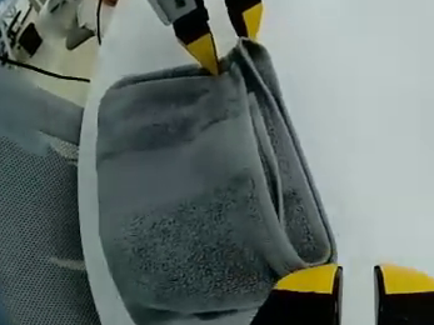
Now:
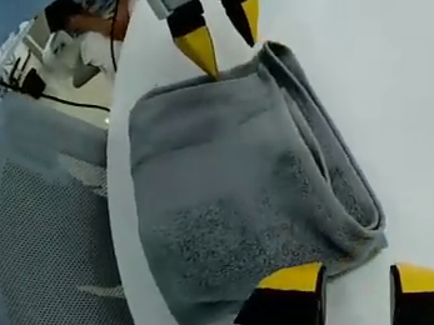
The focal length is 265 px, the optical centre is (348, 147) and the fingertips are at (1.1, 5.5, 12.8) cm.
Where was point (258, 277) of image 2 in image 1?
[207, 295]
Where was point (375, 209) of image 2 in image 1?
[328, 241]
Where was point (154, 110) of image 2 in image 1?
[123, 102]
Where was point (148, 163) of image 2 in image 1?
[112, 159]
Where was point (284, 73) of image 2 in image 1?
[255, 78]
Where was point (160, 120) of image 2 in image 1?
[128, 114]
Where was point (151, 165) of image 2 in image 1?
[115, 162]
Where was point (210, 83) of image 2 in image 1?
[183, 77]
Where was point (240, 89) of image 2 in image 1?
[209, 89]
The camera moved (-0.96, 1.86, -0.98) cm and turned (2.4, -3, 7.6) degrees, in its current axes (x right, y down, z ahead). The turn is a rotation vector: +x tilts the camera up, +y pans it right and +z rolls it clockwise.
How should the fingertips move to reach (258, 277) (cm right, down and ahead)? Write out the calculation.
Match in image 1: (207, 295)
Lens distortion: too large to triangulate
Depth by eye ≈ 13.3 cm
Right of the camera ≈ -5.2 cm
Down from the camera ≈ 7.5 cm
Offset = (right, down, depth) - fingertips = (-5.2, 7.5, 13.3) - (1.1, 5.5, 12.8) = (-6.3, 2.0, 0.5) cm
Between the fingers? no
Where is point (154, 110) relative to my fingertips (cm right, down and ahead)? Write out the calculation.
Match in image 1: (123, 102)
Lens distortion: too large to triangulate
Depth by eye ≈ 17.2 cm
Right of the camera ≈ -15.9 cm
Down from the camera ≈ -3.0 cm
Offset = (right, down, depth) - fingertips = (-15.9, -3.0, 17.2) - (1.1, 5.5, 12.8) = (-17.0, -8.5, 4.4) cm
Between the fingers? no
